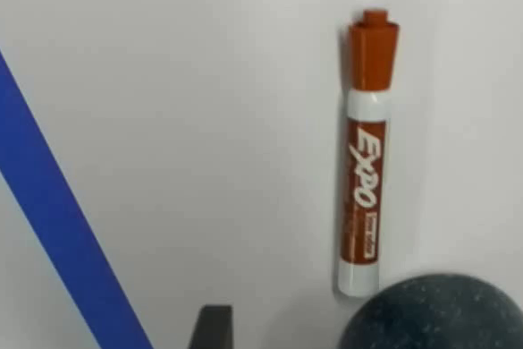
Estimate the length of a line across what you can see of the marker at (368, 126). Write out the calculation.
Real size ≈ 12.4 cm
Opposite edges: (361, 297), (374, 9)
Size in the image = √((374 - 361)² + (297 - 9)²) = 288 px
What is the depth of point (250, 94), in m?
0.254
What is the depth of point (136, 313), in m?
0.303
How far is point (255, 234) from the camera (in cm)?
28.5
